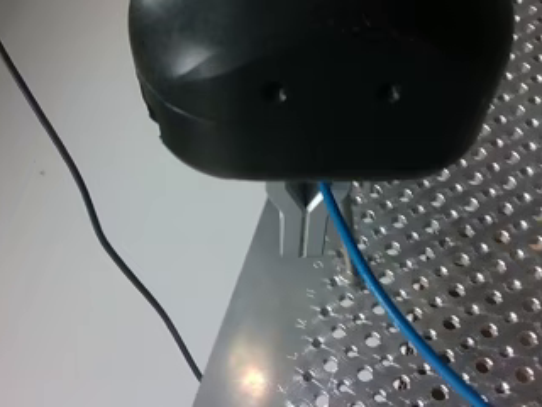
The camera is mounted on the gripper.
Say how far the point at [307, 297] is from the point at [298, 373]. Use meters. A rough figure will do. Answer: 0.05 meters
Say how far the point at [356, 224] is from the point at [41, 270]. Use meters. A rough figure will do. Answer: 1.06 meters
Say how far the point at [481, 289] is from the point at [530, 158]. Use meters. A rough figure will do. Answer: 0.10 meters
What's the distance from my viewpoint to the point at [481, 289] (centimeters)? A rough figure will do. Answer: 30 centimeters
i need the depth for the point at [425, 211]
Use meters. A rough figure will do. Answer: 0.33 meters
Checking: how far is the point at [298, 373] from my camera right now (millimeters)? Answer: 294 millimeters
